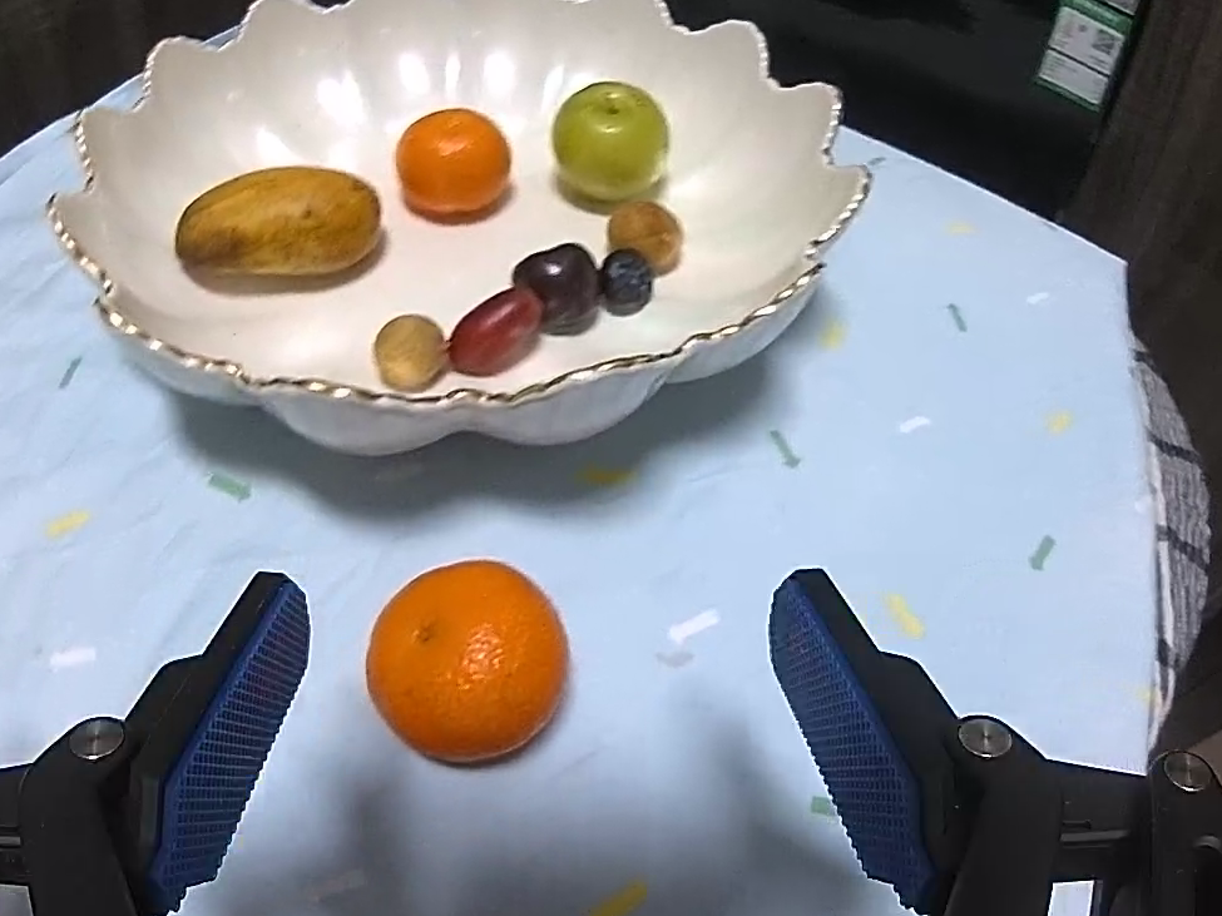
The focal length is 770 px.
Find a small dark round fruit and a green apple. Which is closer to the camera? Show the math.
Small dark round fruit: at (558, 277), depth ≈ 24.9 cm
Green apple: at (613, 135), depth ≈ 28.4 cm
Depths: 24.9 < 28.4
Closer to the camera: small dark round fruit
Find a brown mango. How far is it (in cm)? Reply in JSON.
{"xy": [272, 221], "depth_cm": 24.9}
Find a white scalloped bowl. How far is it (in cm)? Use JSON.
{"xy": [313, 85], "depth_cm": 33.7}
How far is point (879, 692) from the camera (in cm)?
8.1
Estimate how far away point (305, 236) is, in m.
0.252
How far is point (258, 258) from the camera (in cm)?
25.2
